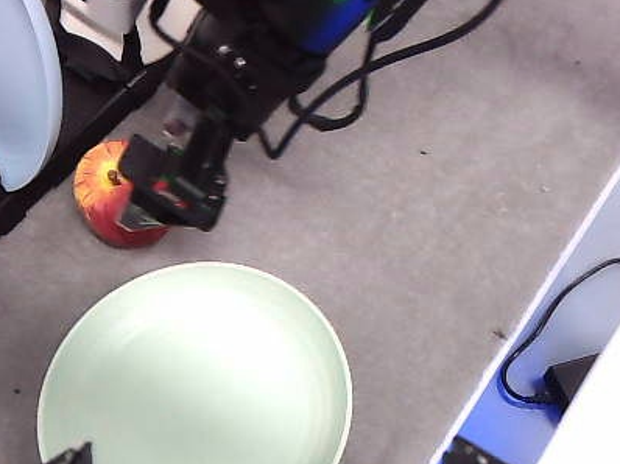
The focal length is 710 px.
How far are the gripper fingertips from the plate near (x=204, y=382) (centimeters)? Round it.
Around 34 cm
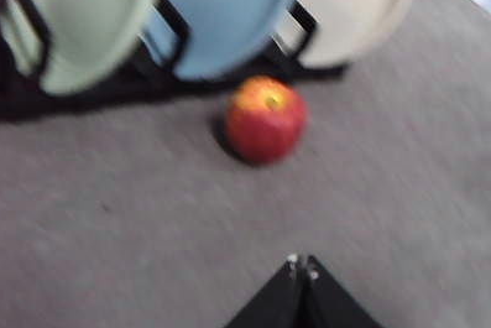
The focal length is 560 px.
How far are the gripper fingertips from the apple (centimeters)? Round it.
Around 35 cm
